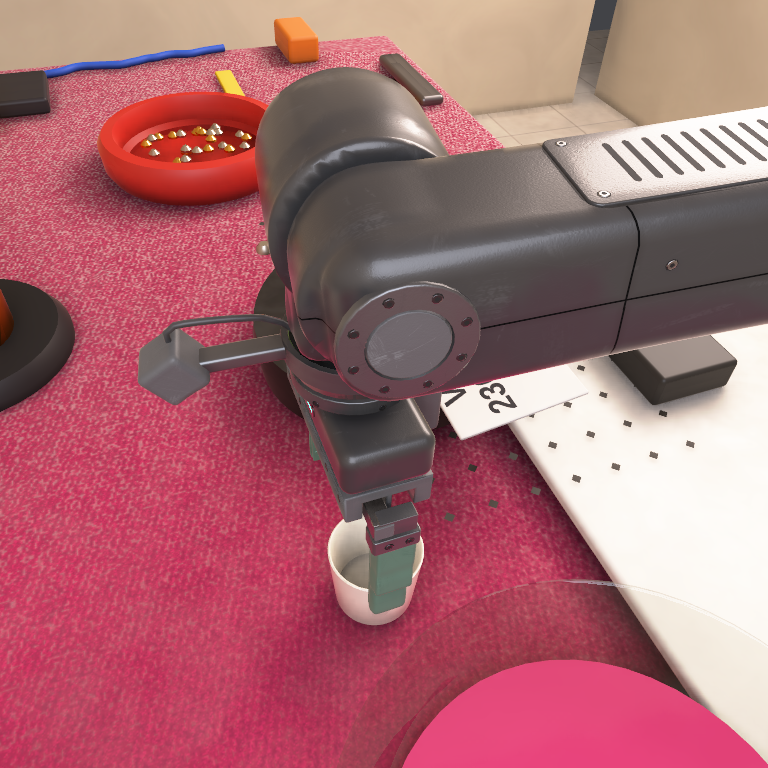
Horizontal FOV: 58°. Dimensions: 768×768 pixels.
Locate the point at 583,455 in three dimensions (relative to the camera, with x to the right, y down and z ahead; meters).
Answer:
(0.177, 0.064, 0.616)

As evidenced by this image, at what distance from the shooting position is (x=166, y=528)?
579 millimetres

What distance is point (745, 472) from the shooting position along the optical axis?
0.608 metres

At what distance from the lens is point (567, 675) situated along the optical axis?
1.528ft

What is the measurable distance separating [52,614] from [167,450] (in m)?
0.170

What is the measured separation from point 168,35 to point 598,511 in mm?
2455

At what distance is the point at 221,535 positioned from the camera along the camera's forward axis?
575mm

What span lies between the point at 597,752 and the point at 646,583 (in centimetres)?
14.0

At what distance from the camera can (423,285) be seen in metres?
0.198

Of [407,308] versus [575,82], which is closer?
[407,308]

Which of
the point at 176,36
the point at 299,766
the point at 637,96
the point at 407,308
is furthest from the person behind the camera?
the point at 637,96

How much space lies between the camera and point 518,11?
9.227 feet

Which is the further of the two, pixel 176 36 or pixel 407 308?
pixel 176 36

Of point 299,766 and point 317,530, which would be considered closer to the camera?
point 299,766

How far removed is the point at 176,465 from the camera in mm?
626

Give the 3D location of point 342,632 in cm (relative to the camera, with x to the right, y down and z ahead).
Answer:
(-3.1, 18.6, 51.9)

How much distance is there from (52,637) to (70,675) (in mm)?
35

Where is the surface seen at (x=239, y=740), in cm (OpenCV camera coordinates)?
(-9.7, 23.8, 46.2)

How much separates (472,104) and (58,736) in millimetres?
3007

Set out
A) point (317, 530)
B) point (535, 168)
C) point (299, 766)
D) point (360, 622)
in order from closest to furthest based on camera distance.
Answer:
point (535, 168)
point (299, 766)
point (360, 622)
point (317, 530)

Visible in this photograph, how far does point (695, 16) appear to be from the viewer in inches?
103.11

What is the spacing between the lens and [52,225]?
0.901 meters

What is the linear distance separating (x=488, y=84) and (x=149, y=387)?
302.2 centimetres
